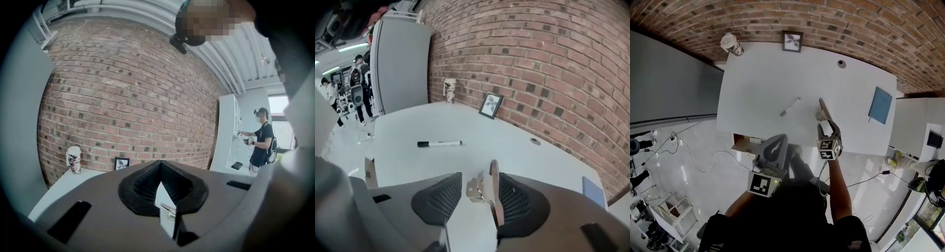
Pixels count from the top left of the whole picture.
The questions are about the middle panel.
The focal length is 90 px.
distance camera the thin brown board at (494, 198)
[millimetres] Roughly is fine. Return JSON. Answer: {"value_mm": 143}
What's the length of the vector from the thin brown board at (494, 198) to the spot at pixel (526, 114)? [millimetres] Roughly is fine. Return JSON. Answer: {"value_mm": 428}
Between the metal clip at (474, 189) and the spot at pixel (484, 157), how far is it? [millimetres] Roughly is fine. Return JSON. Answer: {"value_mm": 99}
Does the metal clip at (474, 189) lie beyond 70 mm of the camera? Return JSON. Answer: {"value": true}
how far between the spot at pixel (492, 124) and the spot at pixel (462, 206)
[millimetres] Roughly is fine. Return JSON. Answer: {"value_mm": 376}
